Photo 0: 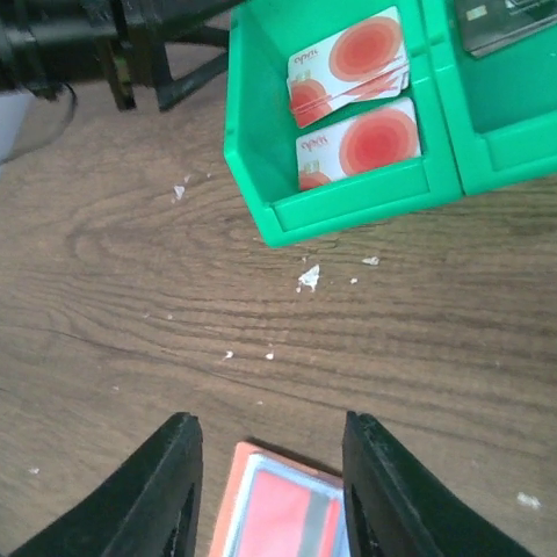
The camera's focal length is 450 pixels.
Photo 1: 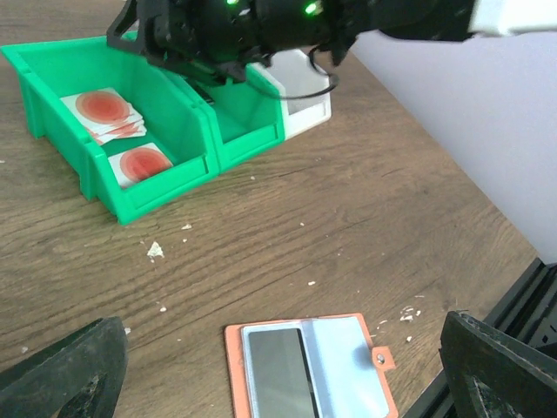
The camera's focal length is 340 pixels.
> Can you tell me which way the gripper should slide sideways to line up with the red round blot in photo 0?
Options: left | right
right
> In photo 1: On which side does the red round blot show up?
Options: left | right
left
